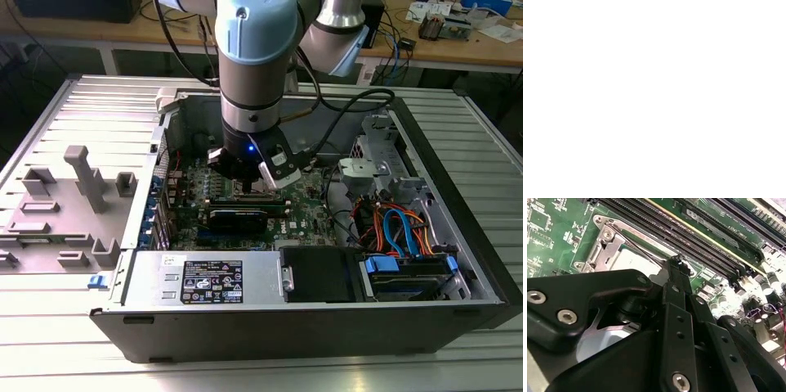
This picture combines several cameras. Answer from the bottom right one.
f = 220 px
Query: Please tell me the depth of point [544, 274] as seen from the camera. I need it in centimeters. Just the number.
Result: 23.1
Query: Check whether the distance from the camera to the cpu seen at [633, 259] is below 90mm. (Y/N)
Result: N
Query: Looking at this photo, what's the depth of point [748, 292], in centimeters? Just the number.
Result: 21.5
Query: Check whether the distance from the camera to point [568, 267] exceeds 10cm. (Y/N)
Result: Y
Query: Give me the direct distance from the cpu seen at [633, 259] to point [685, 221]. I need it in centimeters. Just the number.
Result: 6.8
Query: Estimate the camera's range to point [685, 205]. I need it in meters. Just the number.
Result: 0.160
